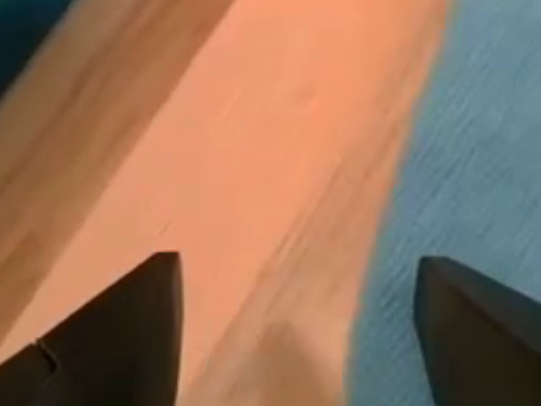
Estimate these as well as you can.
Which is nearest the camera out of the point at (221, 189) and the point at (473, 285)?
the point at (473, 285)
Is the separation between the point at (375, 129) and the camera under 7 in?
yep
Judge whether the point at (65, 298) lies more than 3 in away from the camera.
yep
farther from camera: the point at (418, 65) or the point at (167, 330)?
the point at (418, 65)
